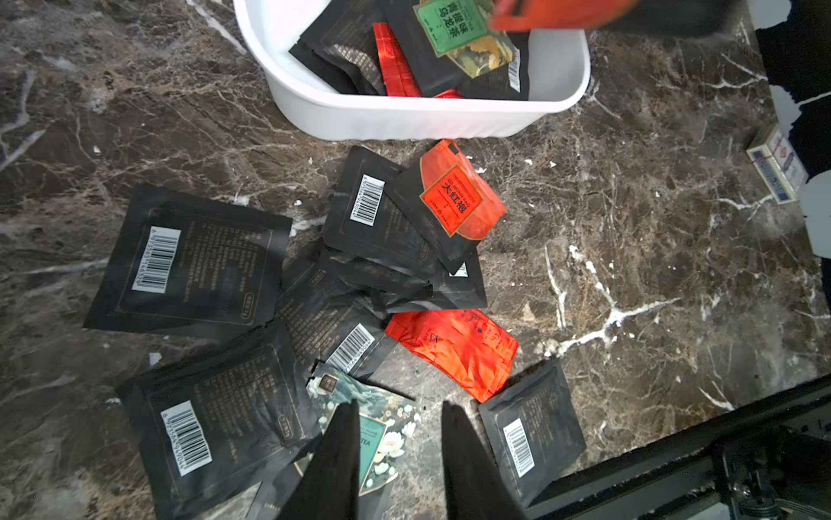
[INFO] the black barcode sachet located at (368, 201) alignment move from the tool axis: left by 3 cm, up by 3 cm
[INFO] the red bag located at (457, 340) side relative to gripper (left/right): right
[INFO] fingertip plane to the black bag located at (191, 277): 9 cm
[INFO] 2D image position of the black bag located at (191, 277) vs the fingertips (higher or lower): higher
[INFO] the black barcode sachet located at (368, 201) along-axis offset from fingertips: 13 cm
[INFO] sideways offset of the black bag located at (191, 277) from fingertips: left by 13 cm
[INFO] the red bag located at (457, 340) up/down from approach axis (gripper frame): down by 6 cm
